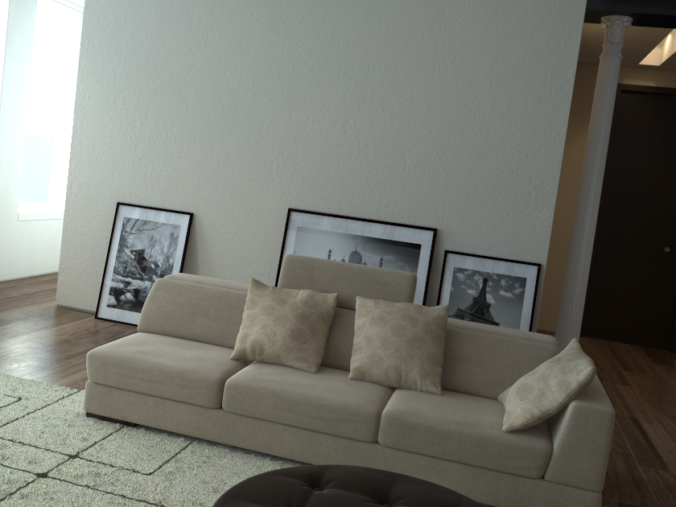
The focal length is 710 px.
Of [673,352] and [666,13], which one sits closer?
[666,13]

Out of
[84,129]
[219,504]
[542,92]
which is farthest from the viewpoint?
[84,129]

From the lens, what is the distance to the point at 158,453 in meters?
3.40

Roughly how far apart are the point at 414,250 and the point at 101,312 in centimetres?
266

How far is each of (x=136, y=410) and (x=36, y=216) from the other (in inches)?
173

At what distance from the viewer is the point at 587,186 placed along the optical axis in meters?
5.56

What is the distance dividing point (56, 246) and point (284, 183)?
3.40 meters

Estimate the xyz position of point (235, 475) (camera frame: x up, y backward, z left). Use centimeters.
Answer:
(-101, -328, 47)

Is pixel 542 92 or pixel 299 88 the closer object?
pixel 542 92

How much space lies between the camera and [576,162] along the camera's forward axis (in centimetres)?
794

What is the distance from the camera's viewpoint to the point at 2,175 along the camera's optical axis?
22.0 ft

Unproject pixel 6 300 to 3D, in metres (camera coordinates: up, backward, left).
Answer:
(-0.41, -6.17, 2.90)

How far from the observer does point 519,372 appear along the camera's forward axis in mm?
3754

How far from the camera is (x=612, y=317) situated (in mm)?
8063

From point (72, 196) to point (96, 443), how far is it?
3.23 meters

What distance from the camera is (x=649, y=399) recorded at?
5744mm

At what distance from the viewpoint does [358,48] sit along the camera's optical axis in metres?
5.45

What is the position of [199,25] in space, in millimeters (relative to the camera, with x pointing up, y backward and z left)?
(1858, -5730, 1131)

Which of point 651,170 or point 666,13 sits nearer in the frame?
point 666,13

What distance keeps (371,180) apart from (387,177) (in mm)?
128

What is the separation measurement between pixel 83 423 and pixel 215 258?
238cm

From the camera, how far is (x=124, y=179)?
19.6 feet

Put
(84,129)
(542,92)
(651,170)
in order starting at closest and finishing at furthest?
1. (542,92)
2. (84,129)
3. (651,170)
